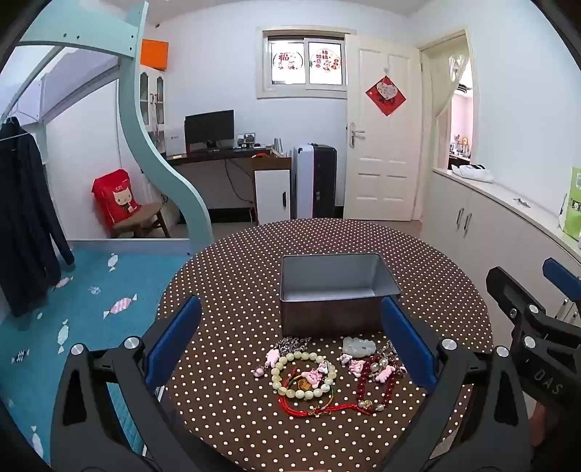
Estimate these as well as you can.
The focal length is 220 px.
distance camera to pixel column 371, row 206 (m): 2.29
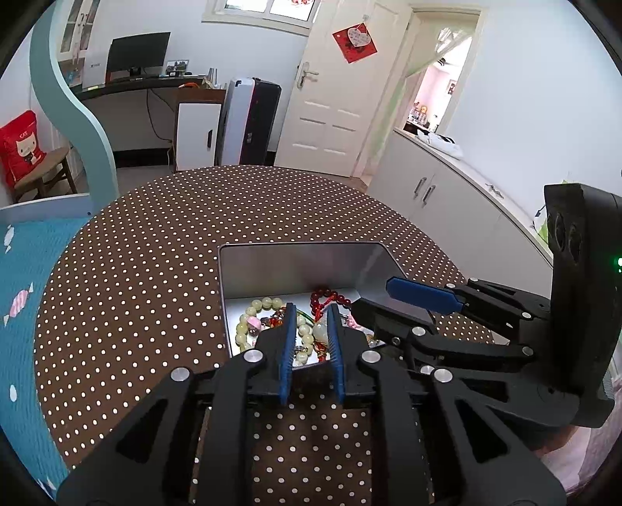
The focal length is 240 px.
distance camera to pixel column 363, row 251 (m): 0.21
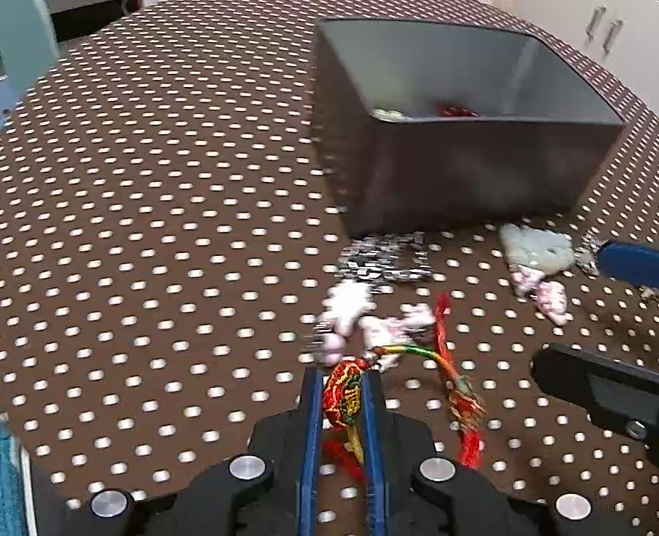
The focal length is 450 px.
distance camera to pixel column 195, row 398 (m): 0.16
